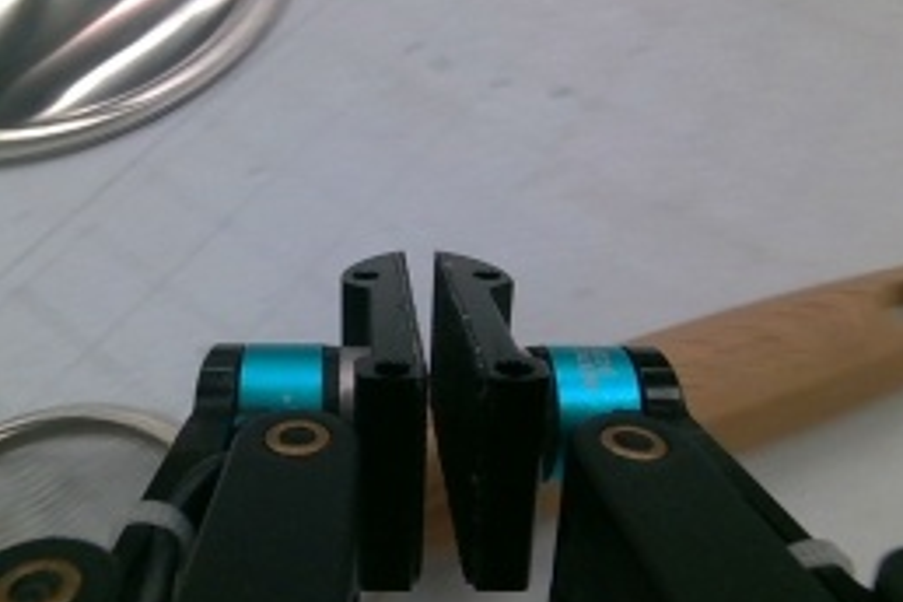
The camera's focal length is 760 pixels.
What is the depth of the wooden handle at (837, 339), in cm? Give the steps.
Physical span ≈ 2.1 cm
Opposite edges: (819, 286), (859, 405)
Span in the image = √((859 − 819)² + (405 − 286)²) = 126 px
Depth = focal length × physical span ÷ span in the image = 760 × 2.1 ÷ 126 = 12.7 cm
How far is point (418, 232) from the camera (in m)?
0.164
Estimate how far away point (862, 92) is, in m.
0.178
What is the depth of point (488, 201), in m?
0.167
